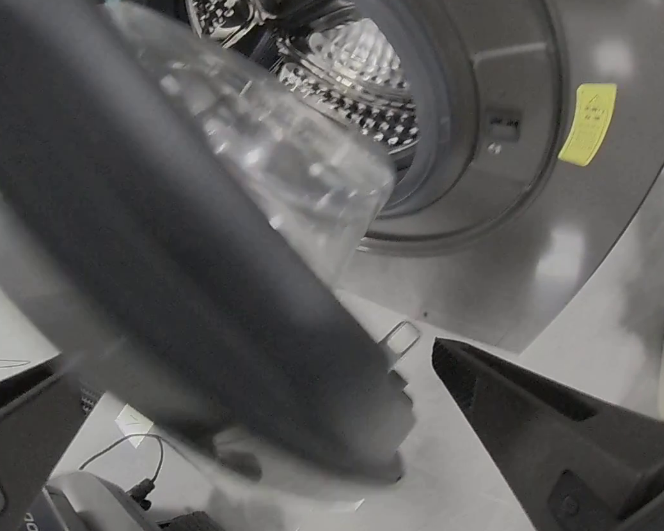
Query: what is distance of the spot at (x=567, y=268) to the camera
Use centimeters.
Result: I'd estimate 26 centimeters.
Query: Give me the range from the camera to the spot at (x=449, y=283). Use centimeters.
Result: Estimated at 40 centimeters.
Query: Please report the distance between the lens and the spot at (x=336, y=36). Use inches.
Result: Roughly 19 inches.
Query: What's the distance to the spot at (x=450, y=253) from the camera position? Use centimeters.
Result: Maybe 33 centimeters.
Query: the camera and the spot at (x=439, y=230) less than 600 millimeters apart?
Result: yes
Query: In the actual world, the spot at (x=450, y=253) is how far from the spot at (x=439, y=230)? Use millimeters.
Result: Looks like 36 millimeters.
